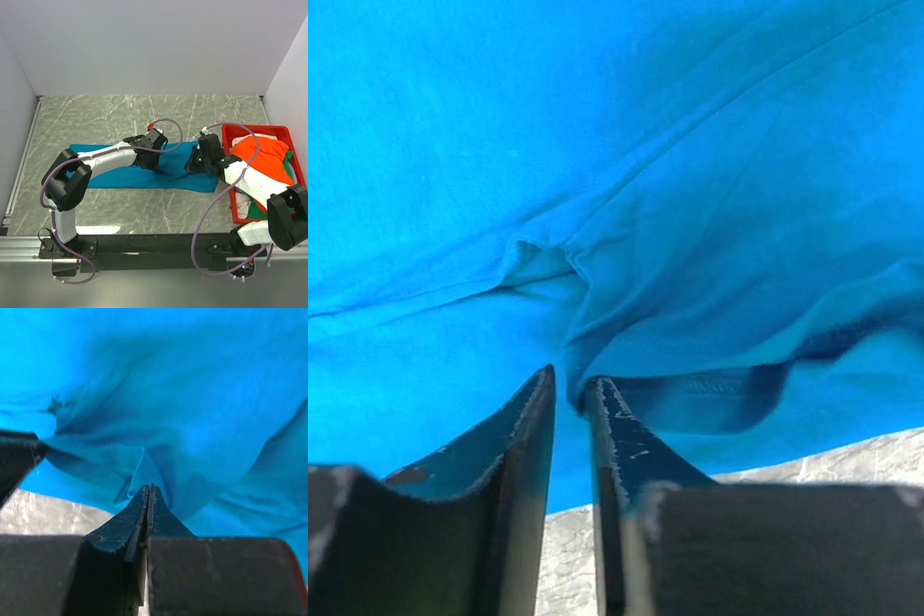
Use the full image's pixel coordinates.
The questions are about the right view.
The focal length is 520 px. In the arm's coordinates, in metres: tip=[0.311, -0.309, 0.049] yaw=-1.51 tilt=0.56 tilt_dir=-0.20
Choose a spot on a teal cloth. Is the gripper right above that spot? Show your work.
Teal cloth: at (437, 159)
Spot straight below the gripper: (564, 354)
Offset right in the picture ~ -0.035 m
Offset up in the picture ~ 0.060 m
Picture right, in the arm's axes = (cos(yaw), sin(yaw)) = (cos(-1.51), sin(-1.51)) = (0.061, -0.998)
Picture up, in the arm's axes = (-sin(yaw), cos(yaw)) = (0.998, 0.061)
Move = offset right * picture right + offset up * picture up = -0.035 * (0.061, -0.998) + 0.060 * (0.998, 0.061) = (0.058, 0.039) m
New position = tip + move = (0.311, -0.309) + (0.058, 0.039) = (0.369, -0.270) m
Distance to move = sqrt(0.058**2 + 0.039**2) = 0.070 m
Lined up (within 0.02 m)? 0.070 >= 0.02, so no
